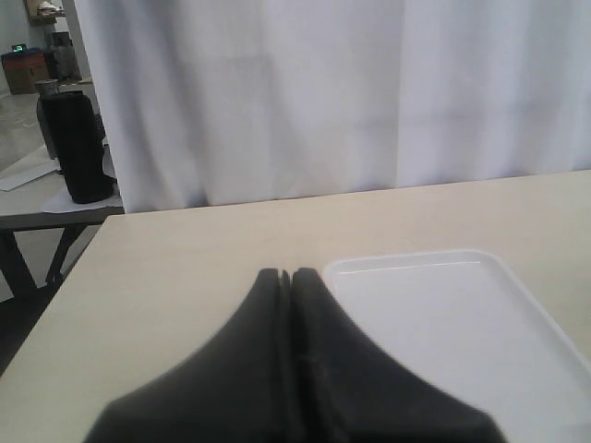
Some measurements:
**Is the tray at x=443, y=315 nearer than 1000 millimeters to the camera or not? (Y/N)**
Y

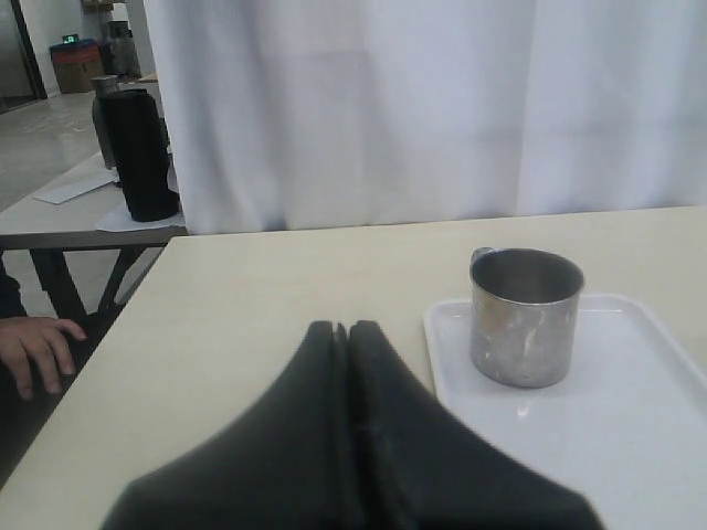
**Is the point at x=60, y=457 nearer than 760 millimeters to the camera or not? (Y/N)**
Y

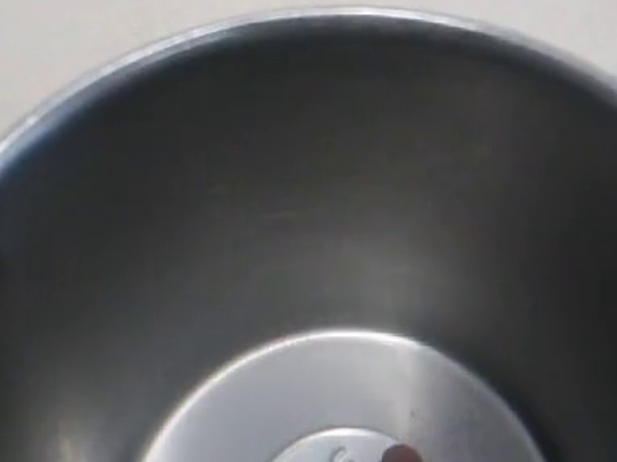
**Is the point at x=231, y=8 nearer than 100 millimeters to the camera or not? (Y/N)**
N

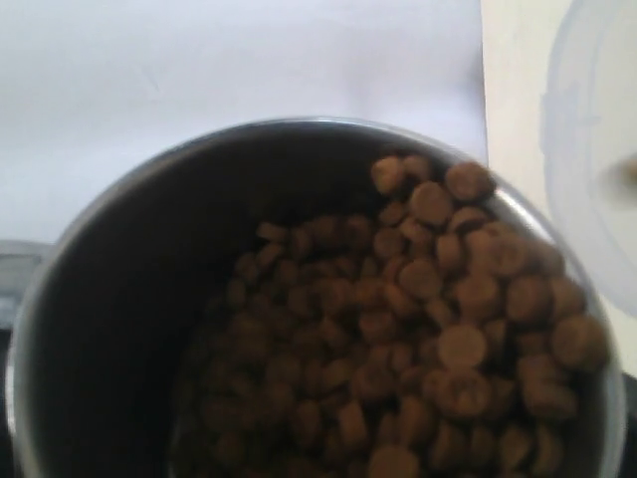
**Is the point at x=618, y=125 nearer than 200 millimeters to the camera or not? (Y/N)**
N

